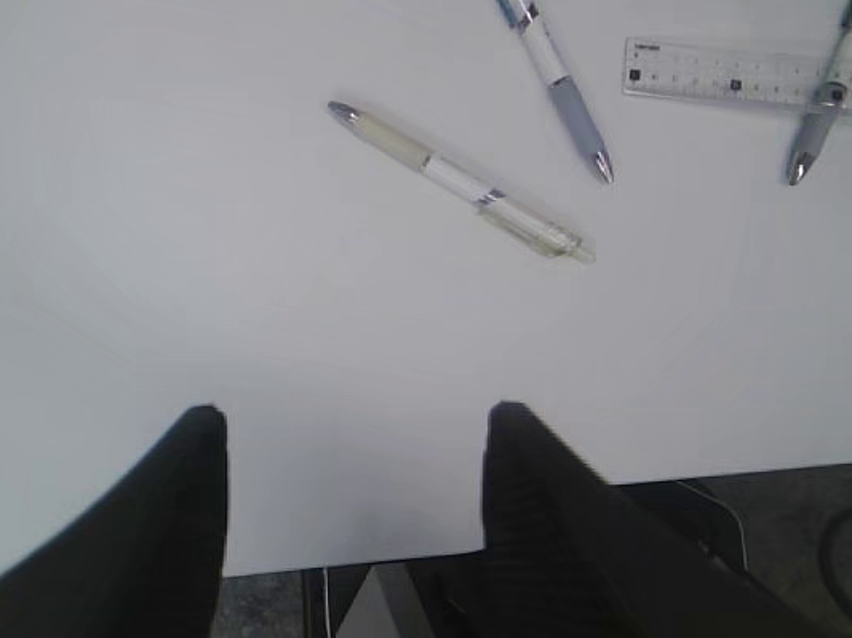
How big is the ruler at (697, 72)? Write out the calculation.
True size ≈ 10.1 cm
Endpoints: (623, 65), (819, 84)
Size in pixels = √((819 - 623)² + (84 - 65)²) = 197 px
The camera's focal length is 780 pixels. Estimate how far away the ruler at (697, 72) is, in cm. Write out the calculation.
Distance from the camera = focal length × true size / size in pixels = 780 × 10.1 / 197 = 40.0 cm
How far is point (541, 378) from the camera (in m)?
0.377
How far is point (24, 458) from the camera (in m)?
0.353
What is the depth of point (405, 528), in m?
0.365
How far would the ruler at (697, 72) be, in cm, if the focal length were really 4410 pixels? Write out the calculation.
Distance from the camera = focal length × true size / size in pixels = 4410 × 10.1 / 197 = 226.1 cm
